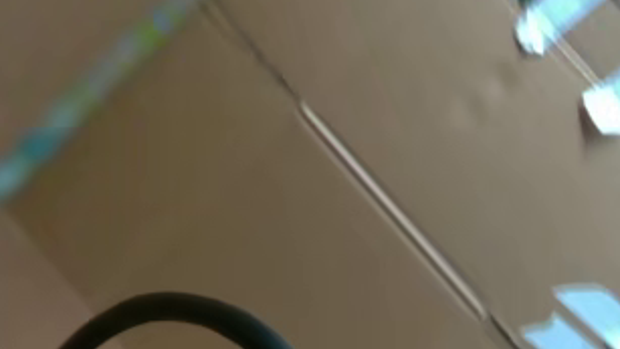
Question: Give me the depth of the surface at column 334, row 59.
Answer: 911 millimetres

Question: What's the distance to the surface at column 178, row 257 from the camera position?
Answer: 960 millimetres

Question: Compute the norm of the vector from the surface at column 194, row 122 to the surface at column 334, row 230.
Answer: 252 millimetres

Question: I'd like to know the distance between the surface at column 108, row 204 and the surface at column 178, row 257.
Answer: 132 millimetres

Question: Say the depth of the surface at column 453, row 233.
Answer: 878 millimetres

